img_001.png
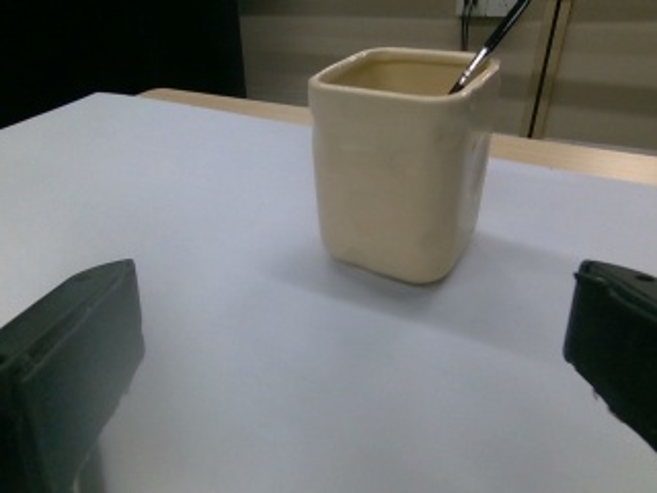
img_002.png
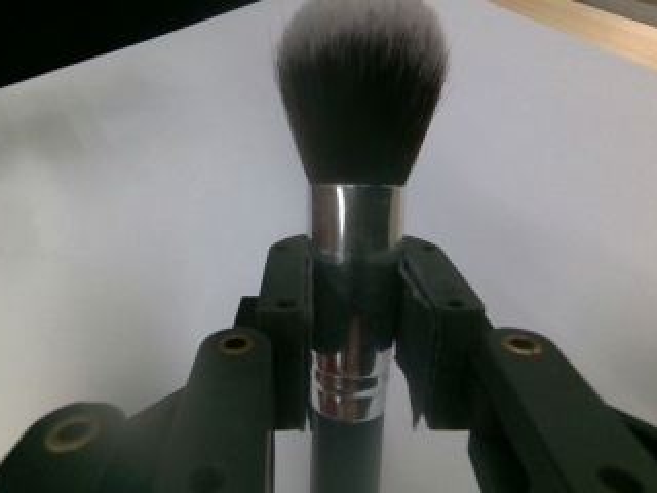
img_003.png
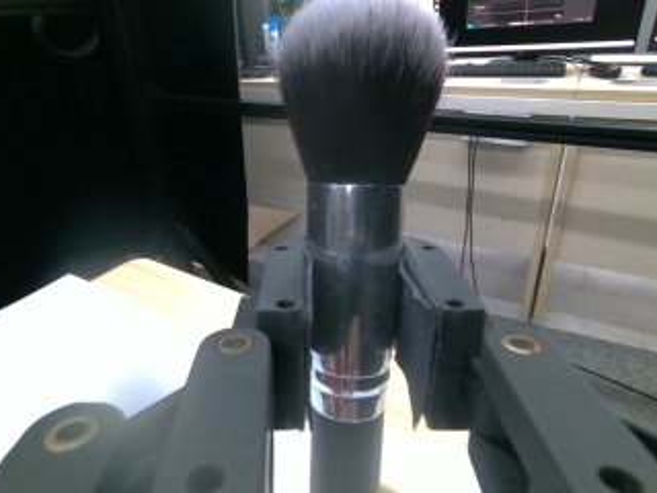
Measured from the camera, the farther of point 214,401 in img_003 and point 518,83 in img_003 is point 518,83 in img_003.
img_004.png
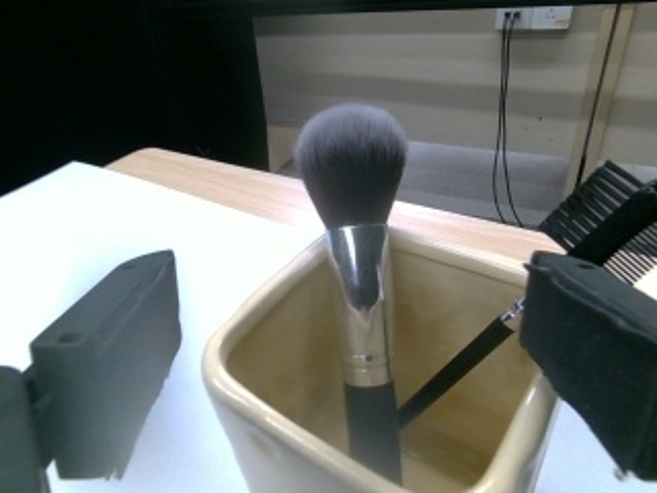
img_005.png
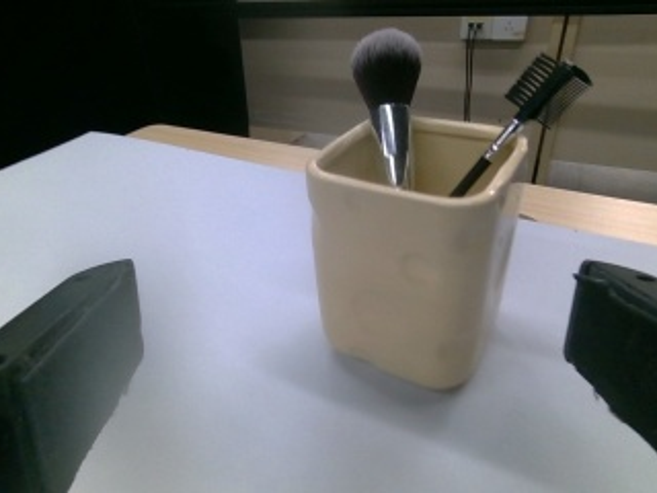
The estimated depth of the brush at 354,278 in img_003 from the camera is 3.2 inches.
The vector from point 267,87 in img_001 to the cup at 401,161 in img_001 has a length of 66.6 inches.
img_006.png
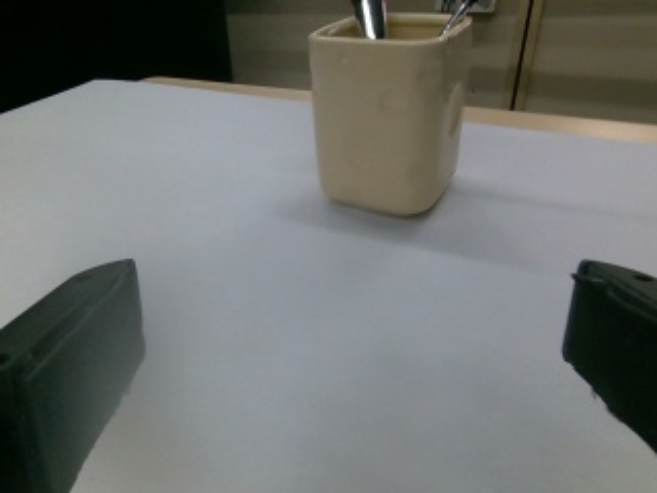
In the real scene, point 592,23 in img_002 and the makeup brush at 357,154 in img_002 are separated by 18.1 inches, point to point.
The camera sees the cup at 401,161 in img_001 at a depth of 8.2 inches.
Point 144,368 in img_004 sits 3.2 inches from the camera.
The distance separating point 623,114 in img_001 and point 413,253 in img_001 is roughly 53.8 inches.
